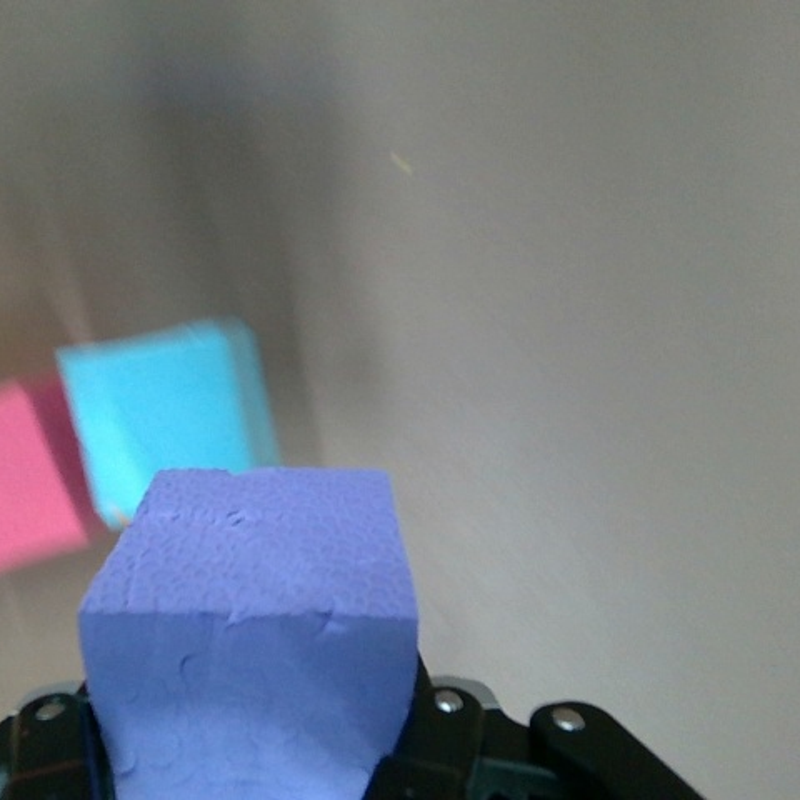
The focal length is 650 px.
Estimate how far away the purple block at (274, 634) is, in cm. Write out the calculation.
Physical size: about 5.4 cm
Endpoints: (80, 634), (415, 634)
Size in the image = 415 - 80 = 335 px
Distance = focal length * physical size / size in the image = 650 * 5.4 / 335 = 10.5 cm
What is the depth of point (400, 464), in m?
0.275
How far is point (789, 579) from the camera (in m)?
0.268
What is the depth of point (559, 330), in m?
0.262
